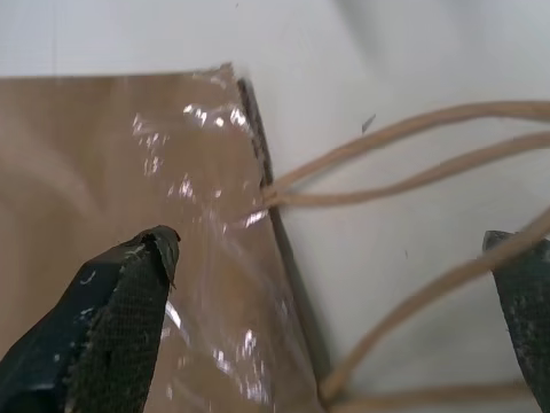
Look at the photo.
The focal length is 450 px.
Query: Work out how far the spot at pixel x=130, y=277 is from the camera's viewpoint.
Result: The z-distance from the camera to the spot at pixel x=130, y=277 is 79 mm.
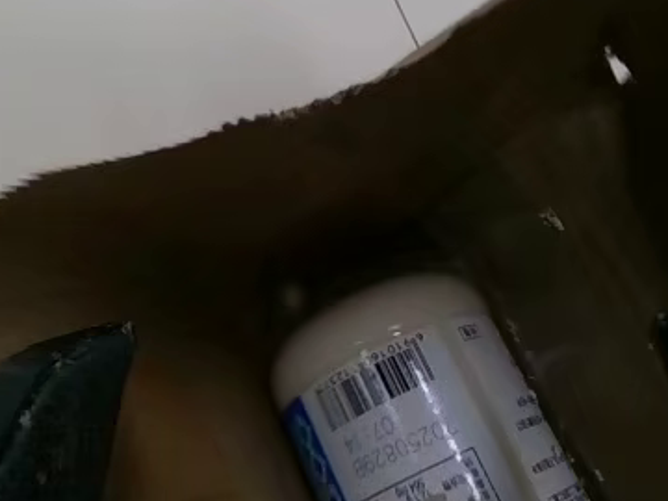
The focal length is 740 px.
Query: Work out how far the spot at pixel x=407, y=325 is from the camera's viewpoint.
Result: The z-distance from the camera to the spot at pixel x=407, y=325 is 142 mm.
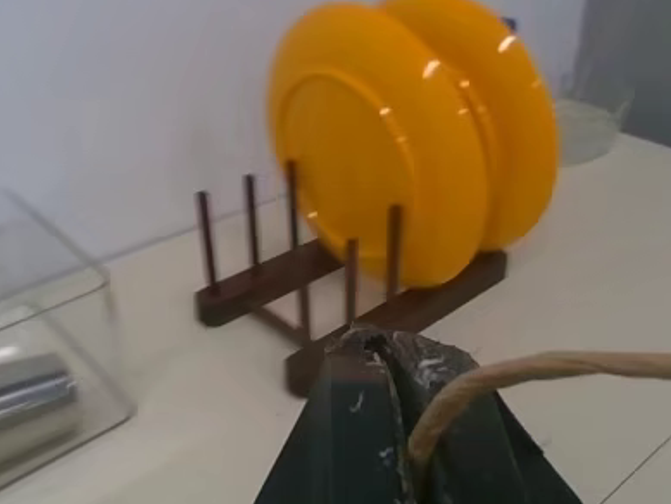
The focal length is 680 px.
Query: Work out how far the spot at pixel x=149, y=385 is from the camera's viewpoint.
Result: The z-distance from the camera to the spot at pixel x=149, y=385 is 417 mm.
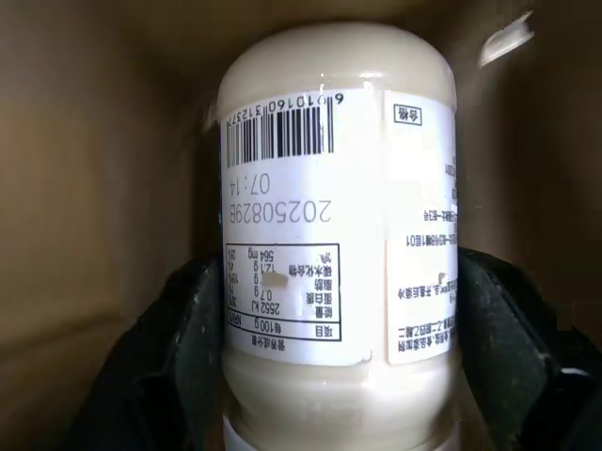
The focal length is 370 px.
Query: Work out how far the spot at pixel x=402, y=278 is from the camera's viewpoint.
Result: The z-distance from the camera to the spot at pixel x=402, y=278 is 72 mm.
